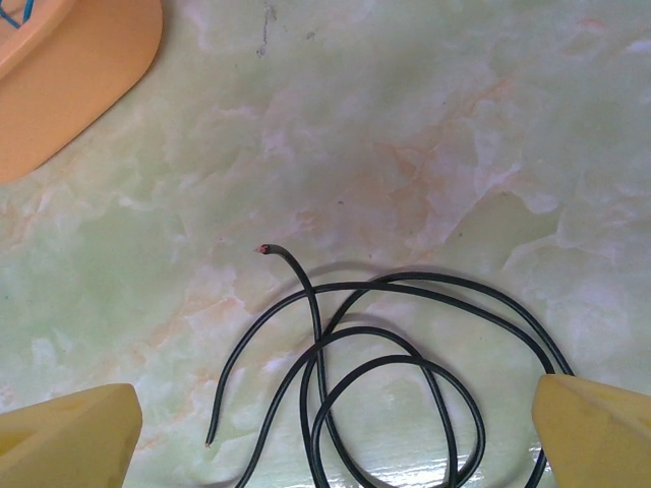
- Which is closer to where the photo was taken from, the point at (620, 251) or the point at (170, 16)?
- The point at (620, 251) is nearer the lens.
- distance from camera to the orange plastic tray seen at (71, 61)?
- That's 155 mm.
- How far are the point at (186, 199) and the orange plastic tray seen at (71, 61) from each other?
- ~71 mm
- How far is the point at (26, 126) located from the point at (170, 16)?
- Straight line: 87 mm.
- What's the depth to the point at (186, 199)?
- Roughly 192 mm from the viewpoint.
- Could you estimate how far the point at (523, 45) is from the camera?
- It's roughly 169 mm from the lens.
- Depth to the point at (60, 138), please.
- It's 190 mm away.
